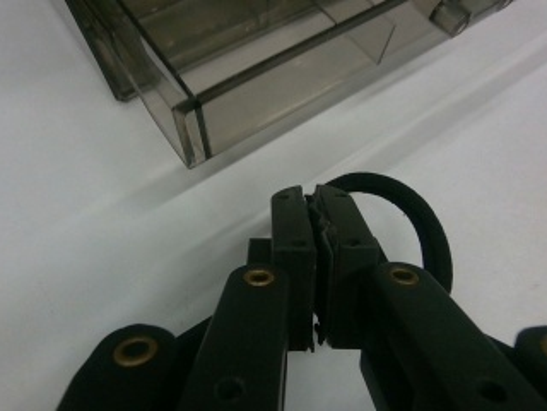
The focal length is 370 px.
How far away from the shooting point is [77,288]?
13.4 centimetres

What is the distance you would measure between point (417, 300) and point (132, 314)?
10.2 cm

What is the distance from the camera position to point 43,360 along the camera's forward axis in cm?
12.4

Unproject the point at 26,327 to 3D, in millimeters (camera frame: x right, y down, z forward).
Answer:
(-86, 43, 128)

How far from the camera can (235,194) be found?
0.495ft

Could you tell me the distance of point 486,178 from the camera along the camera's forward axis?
156 millimetres

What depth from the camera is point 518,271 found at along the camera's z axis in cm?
14.0

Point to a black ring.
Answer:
(414, 225)

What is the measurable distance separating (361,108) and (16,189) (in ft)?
0.497

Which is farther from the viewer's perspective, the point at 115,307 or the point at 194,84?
the point at 194,84

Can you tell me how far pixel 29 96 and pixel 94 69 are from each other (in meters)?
0.032

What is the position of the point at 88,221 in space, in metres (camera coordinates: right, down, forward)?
(-0.073, 0.006, 0.145)

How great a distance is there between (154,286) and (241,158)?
62 mm

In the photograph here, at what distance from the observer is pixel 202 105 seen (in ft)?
0.301

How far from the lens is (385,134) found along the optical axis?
16.5 centimetres

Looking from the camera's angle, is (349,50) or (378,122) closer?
(349,50)

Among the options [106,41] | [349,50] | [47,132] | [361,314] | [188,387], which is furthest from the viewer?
[47,132]

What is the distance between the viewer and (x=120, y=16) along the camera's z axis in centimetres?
10.7
